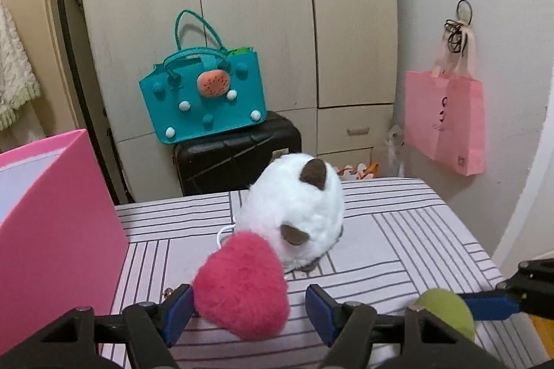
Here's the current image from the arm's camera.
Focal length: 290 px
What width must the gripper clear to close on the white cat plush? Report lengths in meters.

Approximately 0.068 meters.

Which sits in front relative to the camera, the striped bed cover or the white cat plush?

The white cat plush.

